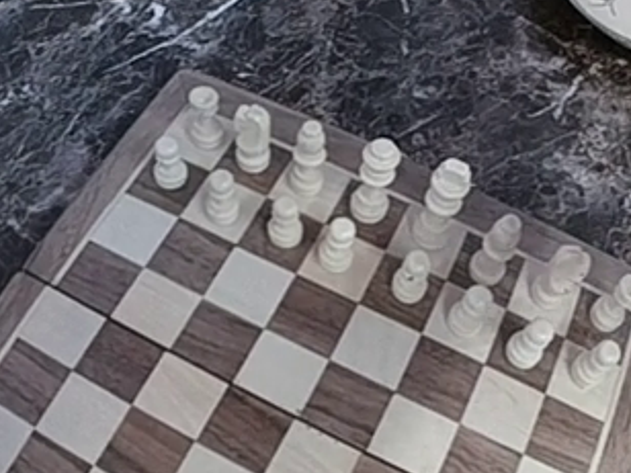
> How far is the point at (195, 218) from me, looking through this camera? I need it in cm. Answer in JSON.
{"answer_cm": 32.4}
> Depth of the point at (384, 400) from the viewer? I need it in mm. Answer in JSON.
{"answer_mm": 285}
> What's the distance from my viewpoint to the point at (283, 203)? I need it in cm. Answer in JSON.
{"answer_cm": 30.0}
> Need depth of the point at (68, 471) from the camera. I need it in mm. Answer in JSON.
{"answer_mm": 260}
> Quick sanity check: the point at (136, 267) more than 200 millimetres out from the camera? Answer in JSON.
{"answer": true}
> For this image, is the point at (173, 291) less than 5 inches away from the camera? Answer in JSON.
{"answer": false}
